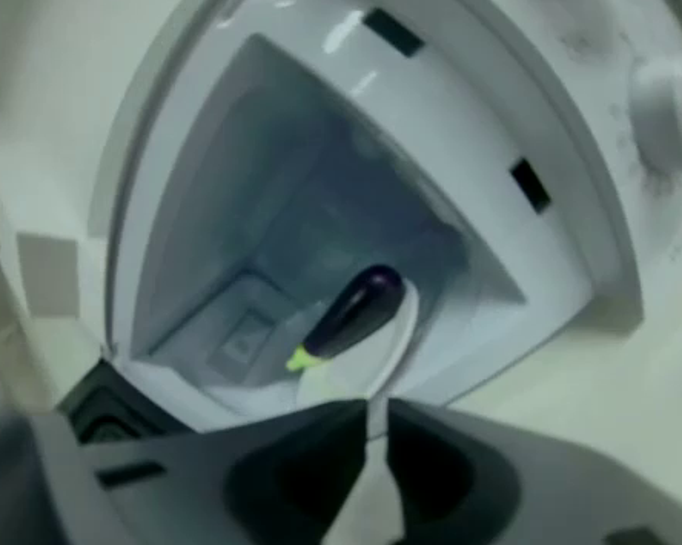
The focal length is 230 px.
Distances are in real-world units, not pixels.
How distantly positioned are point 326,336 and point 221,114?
179 mm

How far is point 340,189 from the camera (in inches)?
13.26

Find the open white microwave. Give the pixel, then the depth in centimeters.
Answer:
(556, 129), 4.9 centimeters

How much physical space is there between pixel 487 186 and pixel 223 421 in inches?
11.83

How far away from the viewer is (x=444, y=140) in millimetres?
75

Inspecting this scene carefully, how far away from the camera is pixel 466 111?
0.226ft

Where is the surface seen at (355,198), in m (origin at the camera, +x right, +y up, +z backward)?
(0.020, 0.110, -0.339)

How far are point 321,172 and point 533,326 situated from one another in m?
0.319

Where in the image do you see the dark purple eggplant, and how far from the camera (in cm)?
(357,306), 17.9 cm

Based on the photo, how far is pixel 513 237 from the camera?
84 millimetres

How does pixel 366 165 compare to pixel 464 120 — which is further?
pixel 366 165

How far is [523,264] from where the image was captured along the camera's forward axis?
88 millimetres

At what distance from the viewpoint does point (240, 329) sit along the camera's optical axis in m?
0.338

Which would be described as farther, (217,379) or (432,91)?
(217,379)

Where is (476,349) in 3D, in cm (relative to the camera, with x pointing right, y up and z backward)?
(7.7, -4.4, -11.4)

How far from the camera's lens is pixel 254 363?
0.315 metres

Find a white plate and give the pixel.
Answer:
(404, 341)

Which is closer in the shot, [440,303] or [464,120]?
[464,120]

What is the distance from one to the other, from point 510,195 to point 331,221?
301 mm

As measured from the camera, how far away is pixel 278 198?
0.327 metres
